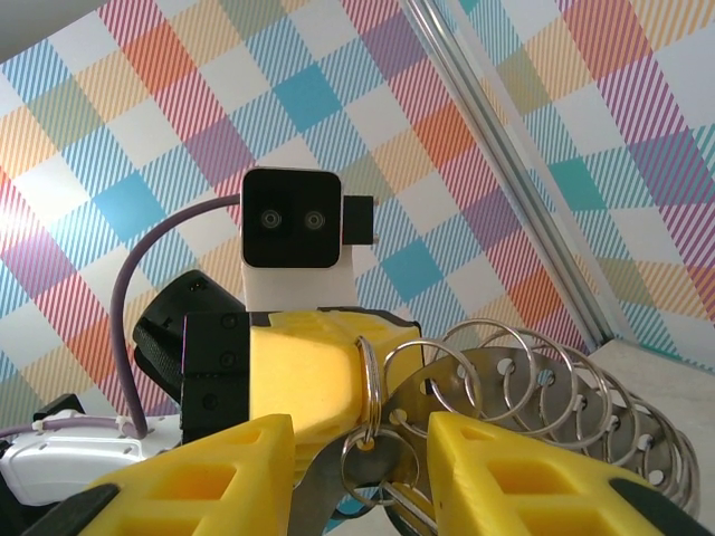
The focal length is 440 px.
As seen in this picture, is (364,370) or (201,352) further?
(201,352)

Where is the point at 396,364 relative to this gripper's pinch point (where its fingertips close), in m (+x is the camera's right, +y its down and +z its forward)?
(0.009, -0.011, 0.017)

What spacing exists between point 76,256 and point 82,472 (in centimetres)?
51.4

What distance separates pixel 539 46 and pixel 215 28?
501mm

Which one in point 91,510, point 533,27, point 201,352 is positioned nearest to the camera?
point 91,510

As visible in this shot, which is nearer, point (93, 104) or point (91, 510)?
point (91, 510)

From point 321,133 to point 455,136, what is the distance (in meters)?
0.238

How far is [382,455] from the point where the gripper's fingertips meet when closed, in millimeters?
14

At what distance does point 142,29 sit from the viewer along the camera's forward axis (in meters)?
0.700

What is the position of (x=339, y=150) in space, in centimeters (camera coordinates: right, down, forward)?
(-2.3, -20.6, 75.7)

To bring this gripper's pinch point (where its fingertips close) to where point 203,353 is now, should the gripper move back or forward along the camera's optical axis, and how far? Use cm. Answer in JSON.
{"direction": "forward", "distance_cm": 7.2}

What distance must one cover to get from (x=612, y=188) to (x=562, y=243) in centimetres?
20.6

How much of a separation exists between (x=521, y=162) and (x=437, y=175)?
0.148 m

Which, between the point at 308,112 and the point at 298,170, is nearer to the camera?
the point at 298,170

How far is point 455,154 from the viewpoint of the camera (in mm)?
782

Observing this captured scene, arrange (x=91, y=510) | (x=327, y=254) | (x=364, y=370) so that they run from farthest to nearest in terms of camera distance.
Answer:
(x=327, y=254), (x=364, y=370), (x=91, y=510)

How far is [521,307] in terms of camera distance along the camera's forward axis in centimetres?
82.7

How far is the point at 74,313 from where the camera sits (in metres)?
0.730

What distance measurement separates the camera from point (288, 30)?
727mm

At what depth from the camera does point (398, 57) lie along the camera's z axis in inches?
29.64

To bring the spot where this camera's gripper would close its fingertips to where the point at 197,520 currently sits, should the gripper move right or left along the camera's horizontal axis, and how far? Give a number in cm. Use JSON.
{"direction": "left", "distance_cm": 2.2}

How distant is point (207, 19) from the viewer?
71.0 centimetres

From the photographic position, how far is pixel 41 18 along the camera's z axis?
0.701 meters

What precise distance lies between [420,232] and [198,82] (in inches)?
17.83

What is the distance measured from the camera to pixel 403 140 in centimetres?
76.9

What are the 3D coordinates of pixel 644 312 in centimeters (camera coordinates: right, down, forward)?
(46.5, 6.8, 69.4)

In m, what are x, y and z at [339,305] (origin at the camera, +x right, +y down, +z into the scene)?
(-0.006, 0.015, 0.187)
